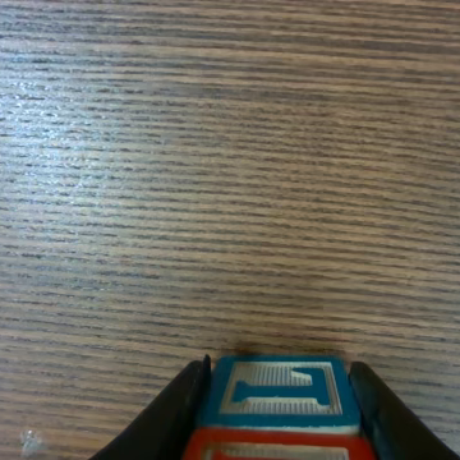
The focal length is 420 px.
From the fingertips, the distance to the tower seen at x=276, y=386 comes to 0.010 m.
